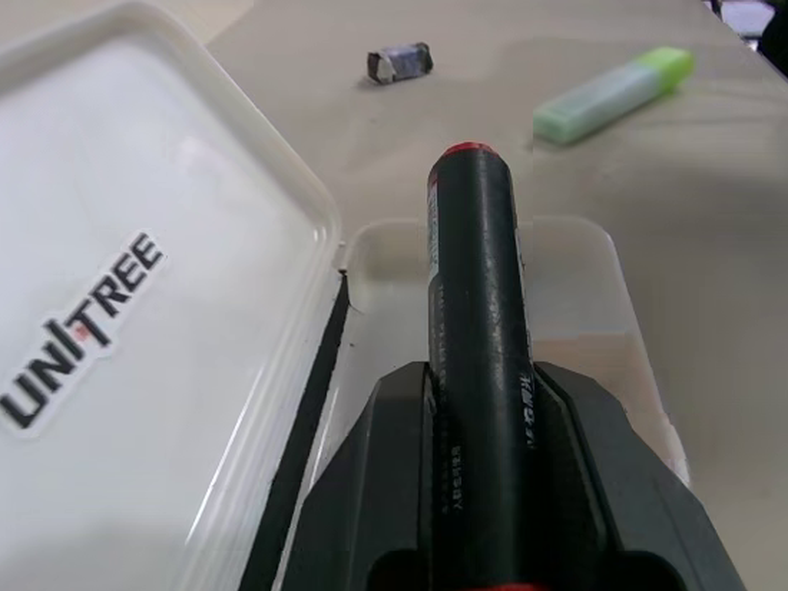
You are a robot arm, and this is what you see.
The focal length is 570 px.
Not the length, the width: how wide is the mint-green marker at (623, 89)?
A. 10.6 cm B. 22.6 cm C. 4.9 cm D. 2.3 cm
D
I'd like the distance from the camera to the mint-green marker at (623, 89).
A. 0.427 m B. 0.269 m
B
